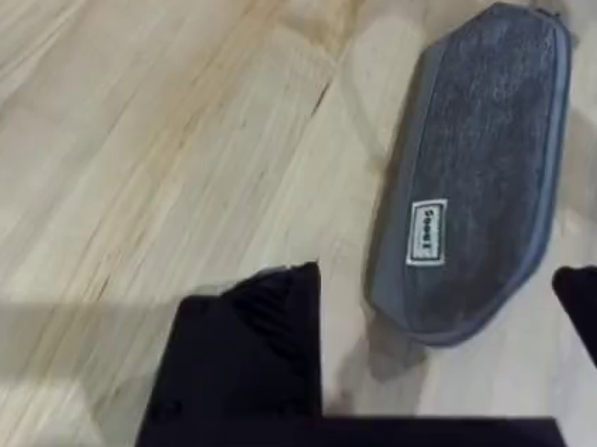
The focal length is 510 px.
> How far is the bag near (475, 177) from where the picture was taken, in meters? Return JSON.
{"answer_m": 0.268}
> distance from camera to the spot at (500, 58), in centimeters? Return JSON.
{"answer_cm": 29.3}
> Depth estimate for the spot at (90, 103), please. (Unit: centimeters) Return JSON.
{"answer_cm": 27.4}
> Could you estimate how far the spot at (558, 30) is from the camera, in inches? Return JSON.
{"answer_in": 11.1}
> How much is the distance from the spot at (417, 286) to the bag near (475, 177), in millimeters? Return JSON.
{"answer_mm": 66}
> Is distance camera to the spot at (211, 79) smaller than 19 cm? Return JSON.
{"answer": false}
